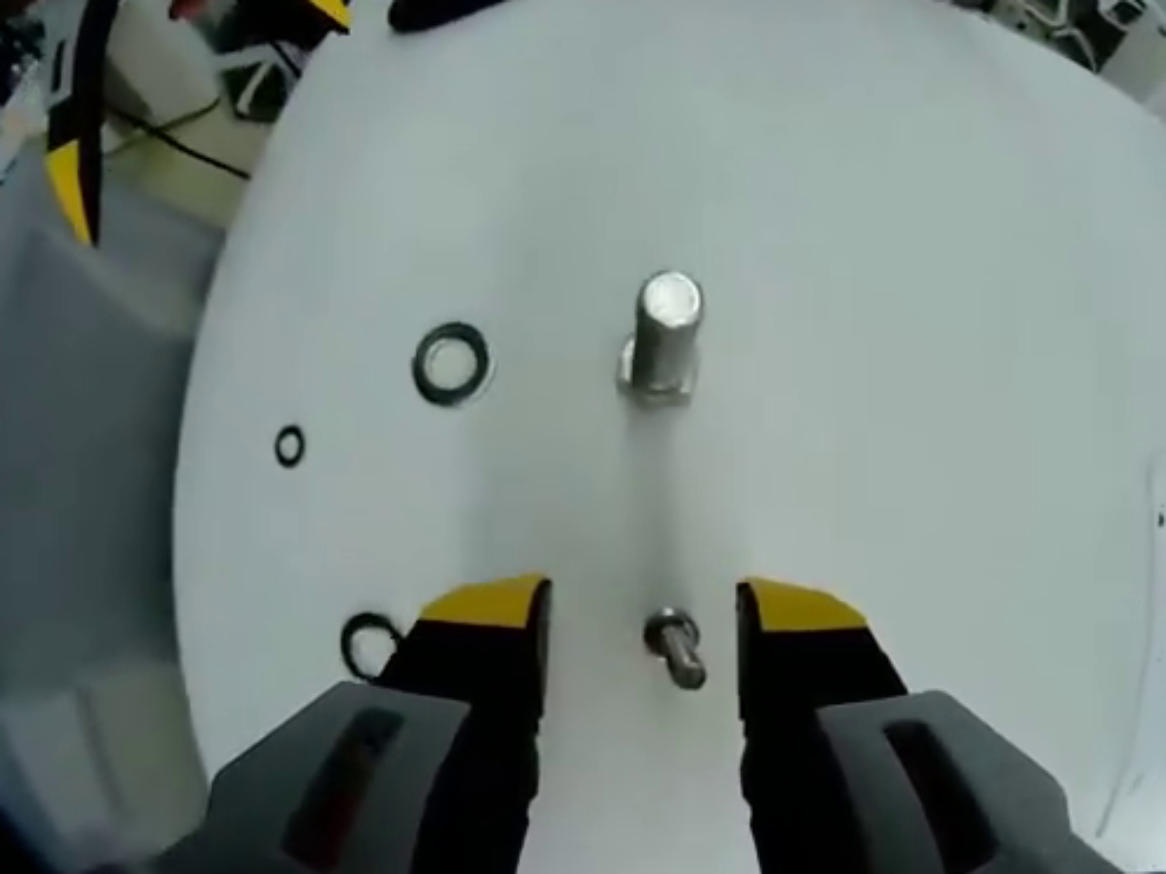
Prompt: How wide does the hand have to open to take the small washer near (450, 367)?
Response: 35 millimeters.

